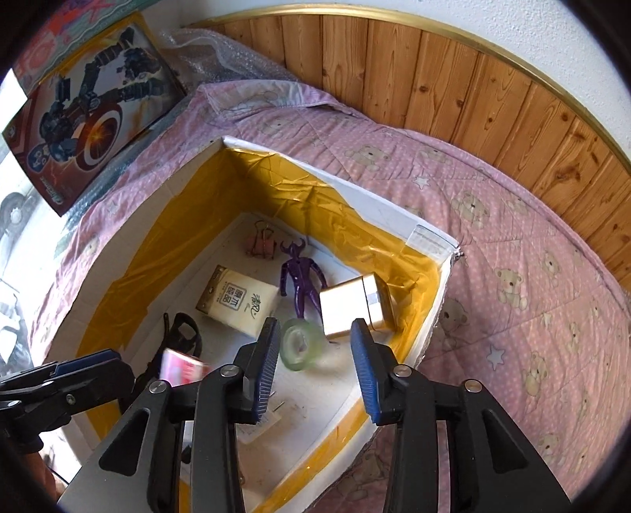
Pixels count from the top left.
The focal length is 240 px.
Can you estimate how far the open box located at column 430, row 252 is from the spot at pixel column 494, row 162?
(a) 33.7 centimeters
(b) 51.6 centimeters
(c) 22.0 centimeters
a
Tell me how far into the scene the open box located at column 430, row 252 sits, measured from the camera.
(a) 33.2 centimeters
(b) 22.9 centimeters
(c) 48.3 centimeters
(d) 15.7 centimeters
d
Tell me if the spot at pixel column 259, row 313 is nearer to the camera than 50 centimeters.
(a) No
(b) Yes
b
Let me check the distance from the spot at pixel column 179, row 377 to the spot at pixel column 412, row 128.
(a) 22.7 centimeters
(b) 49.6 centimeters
b
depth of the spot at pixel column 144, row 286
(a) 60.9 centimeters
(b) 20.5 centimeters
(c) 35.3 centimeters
b
